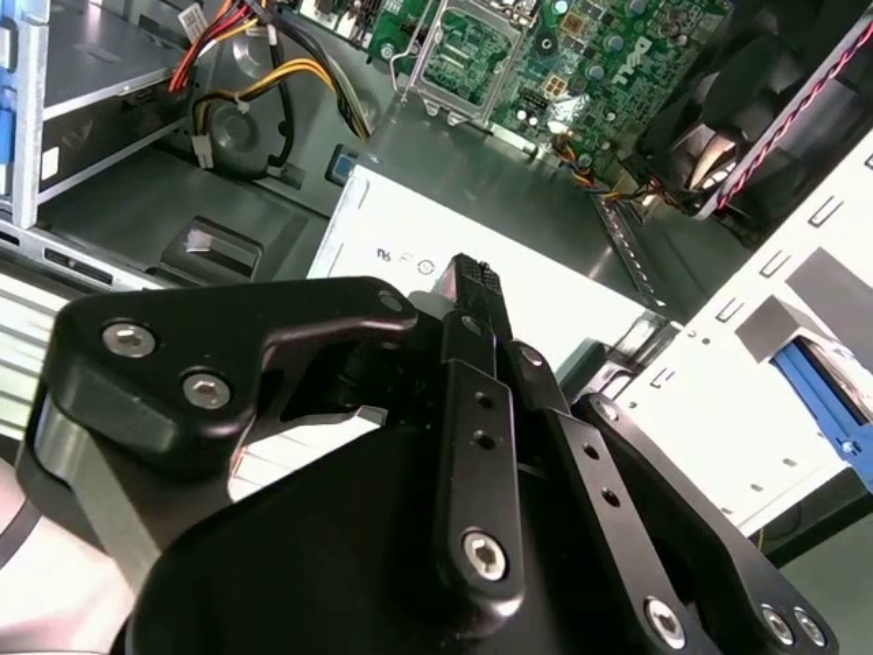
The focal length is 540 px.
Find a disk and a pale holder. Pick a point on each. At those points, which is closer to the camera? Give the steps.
Disk: at (823, 392), depth ≈ 32.6 cm
Pale holder: at (730, 422), depth ≈ 46.1 cm
Depths: 32.6 < 46.1
Answer: disk
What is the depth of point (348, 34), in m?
0.291
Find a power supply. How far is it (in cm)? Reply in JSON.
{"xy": [409, 225], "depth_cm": 20.5}
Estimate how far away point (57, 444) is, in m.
0.071
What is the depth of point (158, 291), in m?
0.084
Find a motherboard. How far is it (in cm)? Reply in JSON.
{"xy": [546, 63], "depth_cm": 29.5}
